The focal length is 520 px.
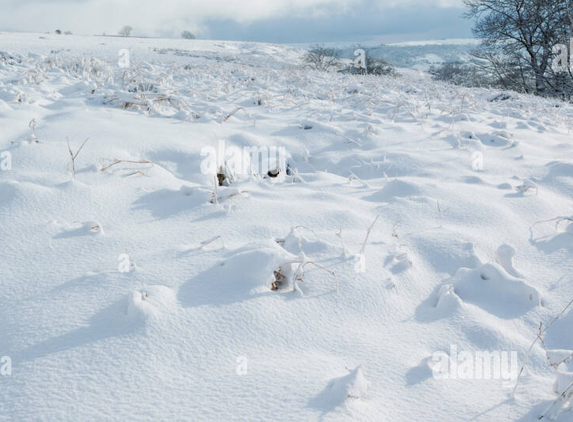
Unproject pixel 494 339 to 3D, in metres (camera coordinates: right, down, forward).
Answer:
(0.87, 0.54, 2.29)

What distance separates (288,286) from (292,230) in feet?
1.75

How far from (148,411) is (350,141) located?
3950 millimetres

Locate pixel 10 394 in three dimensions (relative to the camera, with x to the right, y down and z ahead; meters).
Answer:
(-0.90, 0.60, 1.63)

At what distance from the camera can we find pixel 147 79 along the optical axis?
23.8 feet

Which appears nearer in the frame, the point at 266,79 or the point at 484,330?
the point at 484,330

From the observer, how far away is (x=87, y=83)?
6497 millimetres

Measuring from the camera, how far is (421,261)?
2.89 meters

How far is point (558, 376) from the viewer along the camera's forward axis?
1925 millimetres

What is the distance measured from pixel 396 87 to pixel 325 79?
54.4 inches

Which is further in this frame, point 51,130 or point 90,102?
point 90,102

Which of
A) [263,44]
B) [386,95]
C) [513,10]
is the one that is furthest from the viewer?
[263,44]

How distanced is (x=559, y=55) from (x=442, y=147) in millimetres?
19848

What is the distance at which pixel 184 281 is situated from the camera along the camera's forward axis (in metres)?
2.39

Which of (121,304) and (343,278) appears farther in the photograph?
(343,278)

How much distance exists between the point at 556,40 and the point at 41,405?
25.5 meters

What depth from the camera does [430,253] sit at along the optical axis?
117 inches

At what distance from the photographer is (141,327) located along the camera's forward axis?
6.55 feet

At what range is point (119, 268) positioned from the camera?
8.02ft

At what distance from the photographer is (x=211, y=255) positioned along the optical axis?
265 cm

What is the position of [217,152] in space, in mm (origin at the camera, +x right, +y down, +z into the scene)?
(-590, -492, 4282)

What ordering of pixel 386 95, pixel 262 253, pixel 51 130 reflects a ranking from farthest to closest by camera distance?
pixel 386 95 > pixel 51 130 > pixel 262 253

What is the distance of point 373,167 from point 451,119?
2.61 m
